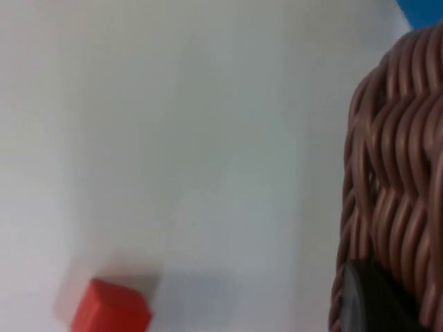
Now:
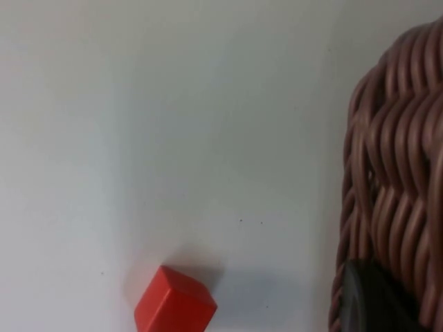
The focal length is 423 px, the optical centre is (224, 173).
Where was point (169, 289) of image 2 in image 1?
[99, 304]
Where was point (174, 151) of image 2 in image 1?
[94, 159]
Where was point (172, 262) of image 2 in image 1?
[103, 273]
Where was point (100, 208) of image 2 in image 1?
[18, 226]
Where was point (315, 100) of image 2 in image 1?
[238, 95]
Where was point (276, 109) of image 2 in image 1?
[199, 107]
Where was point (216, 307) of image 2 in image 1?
[154, 315]
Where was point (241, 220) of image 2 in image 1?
[174, 223]
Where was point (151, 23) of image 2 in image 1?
[54, 27]
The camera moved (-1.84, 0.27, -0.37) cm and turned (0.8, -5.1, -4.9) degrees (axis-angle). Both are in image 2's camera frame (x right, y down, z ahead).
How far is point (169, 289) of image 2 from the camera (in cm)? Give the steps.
In image 1: (99, 304)
Lens distortion: small
With the camera's turn undone = (99, 304) rotated by (-0.8, 5.1, 4.9) degrees = (128, 298)
Parallax in x = 128 - 169 = -41 px
Pixels from centre = 128 - 224 = -96 px
Depth = (focal length · move right - pixels from centre · move ahead) / parallax = (423 · (-1.84) - (-96) · (-0.37)) / (-41) = (-778.32 - 35.52) / (-41) = -813.84 / (-41) = 19.8 cm
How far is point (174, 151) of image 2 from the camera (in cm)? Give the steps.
In image 1: (94, 159)
Lens distortion: small
With the camera's turn undone = (94, 159) rotated by (-0.8, 5.1, 4.9) degrees = (136, 156)
Parallax in x = 136 - 174 = -38 px
Pixels from centre = 136 - 224 = -88 px
Depth = (focal length · move right - pixels from centre · move ahead) / parallax = (423 · (-1.84) - (-88) · (-0.37)) / (-38) = (-778.32 - 32.56) / (-38) = -810.88 / (-38) = 21.3 cm
